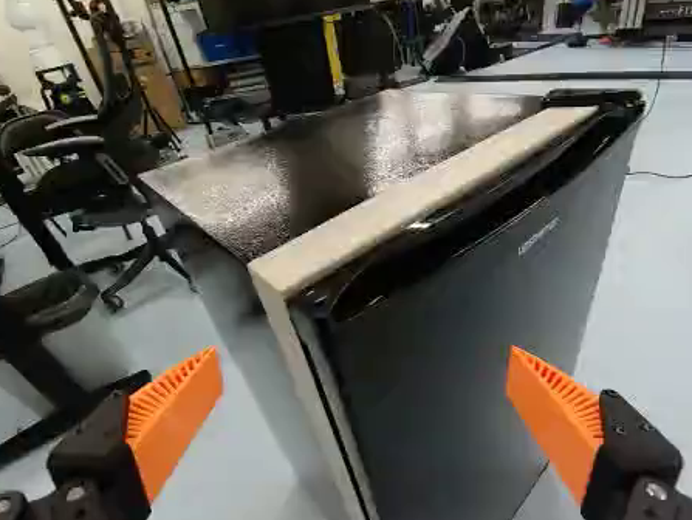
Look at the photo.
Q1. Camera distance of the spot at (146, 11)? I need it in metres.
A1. 3.8 meters

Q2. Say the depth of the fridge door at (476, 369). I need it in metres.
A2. 0.4 meters

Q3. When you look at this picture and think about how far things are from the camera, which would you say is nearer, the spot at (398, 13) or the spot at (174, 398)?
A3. the spot at (174, 398)

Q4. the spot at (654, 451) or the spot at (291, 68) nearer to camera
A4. the spot at (654, 451)

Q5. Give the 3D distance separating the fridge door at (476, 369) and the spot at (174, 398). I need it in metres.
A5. 0.3 meters

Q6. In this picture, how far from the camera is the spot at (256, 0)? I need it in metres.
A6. 3.2 meters

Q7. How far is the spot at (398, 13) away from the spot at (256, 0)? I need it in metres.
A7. 3.4 meters

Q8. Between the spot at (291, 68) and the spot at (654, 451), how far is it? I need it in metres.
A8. 4.2 meters

